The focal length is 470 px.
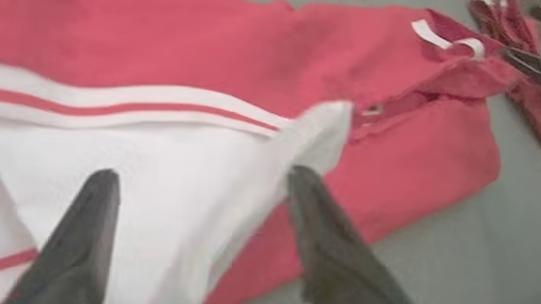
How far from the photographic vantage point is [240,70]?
0.729 ft

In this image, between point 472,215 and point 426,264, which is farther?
point 472,215

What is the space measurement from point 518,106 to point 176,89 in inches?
19.98

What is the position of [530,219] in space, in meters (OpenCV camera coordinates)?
(0.266, 0.069, 0.523)

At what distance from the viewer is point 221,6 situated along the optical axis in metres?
0.234

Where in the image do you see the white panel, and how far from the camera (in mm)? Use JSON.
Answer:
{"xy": [163, 178], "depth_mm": 176}

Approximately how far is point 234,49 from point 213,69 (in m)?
0.018

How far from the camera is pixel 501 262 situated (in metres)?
0.442

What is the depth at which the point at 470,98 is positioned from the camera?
1.278 feet

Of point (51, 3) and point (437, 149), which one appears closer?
point (51, 3)

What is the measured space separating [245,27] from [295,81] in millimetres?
43

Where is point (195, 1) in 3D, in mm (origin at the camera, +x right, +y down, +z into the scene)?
(-37, -74, 224)

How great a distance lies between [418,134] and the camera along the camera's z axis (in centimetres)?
32.9

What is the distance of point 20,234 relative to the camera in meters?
0.143

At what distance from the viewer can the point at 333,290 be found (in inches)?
3.27

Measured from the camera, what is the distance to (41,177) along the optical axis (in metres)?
0.143

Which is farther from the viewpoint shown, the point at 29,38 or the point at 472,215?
the point at 472,215

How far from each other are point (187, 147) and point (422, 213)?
188mm
